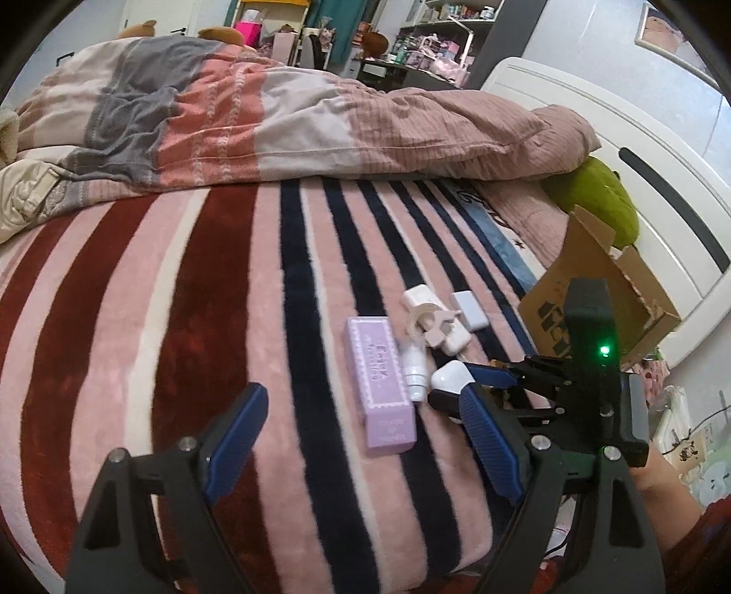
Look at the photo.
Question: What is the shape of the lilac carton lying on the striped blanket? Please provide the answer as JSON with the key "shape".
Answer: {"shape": "rectangular box"}

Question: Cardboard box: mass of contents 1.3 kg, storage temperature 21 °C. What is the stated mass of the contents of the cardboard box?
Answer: The stated mass of the contents of the cardboard box is 1.3 kg.

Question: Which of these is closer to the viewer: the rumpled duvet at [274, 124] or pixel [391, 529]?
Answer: Pixel [391, 529].

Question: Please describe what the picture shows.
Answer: The picture shows a bed with a striped blanket and a rumpled duvet, on which several small items lie, while a black hand-held gripper with blue pads is visible and another black device is held by a person at the right.

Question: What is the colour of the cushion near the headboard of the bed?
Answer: Green

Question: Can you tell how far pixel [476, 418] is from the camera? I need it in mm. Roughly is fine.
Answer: 100 mm.

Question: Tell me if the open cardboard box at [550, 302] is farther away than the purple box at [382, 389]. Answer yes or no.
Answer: Yes.

